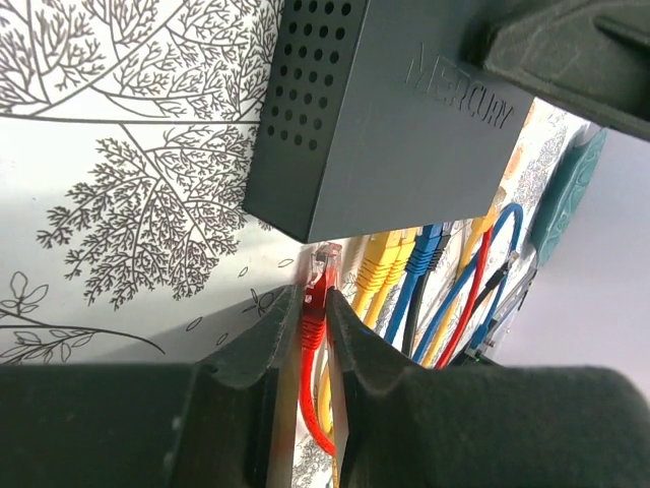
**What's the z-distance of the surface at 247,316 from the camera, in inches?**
Its depth is about 5.4 in.

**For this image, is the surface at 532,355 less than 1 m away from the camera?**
yes

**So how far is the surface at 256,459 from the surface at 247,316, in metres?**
Estimated: 0.077 m.

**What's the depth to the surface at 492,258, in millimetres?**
Somewhere near 401 mm.

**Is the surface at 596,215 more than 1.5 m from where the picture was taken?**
no

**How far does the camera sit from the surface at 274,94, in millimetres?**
The surface at 274,94 sits about 102 mm away.

